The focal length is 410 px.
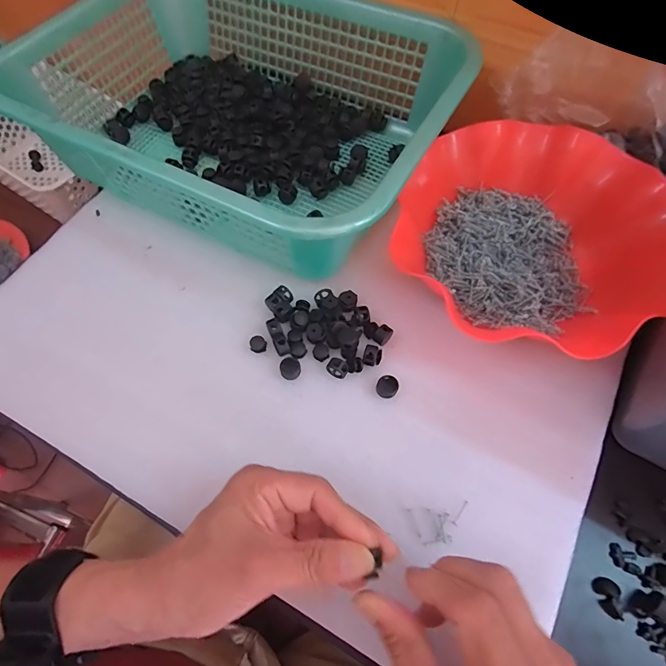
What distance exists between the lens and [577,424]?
0.322 metres

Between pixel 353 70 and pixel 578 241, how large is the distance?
297 mm

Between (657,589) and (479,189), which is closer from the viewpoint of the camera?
(657,589)

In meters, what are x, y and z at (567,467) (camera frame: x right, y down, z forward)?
(0.172, 0.101, 0.306)

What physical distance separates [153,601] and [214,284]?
262 millimetres

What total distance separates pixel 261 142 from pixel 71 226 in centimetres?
20.9

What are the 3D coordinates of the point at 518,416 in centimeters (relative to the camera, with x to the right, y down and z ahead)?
(14.3, 6.7, 32.4)

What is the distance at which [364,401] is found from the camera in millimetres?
328

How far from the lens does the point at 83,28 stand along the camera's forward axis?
43.2cm

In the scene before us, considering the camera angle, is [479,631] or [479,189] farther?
[479,189]

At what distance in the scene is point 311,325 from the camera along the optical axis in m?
0.346

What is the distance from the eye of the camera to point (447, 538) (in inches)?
10.93

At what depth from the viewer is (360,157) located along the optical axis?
0.444 meters

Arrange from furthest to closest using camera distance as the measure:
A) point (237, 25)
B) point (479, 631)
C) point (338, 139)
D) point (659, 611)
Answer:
1. point (237, 25)
2. point (338, 139)
3. point (659, 611)
4. point (479, 631)

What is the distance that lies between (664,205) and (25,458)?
4.193ft

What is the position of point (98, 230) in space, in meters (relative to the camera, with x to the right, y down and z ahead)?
(-0.230, -0.098, 0.397)

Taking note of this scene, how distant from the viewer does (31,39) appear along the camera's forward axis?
39.3 cm

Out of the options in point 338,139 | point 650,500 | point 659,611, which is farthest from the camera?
point 338,139

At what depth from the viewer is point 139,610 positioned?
197 mm

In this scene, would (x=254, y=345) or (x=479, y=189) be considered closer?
(x=254, y=345)

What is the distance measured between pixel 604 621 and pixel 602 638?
0.011 m

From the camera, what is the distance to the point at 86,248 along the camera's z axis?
1.273 feet

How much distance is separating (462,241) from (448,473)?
205 millimetres
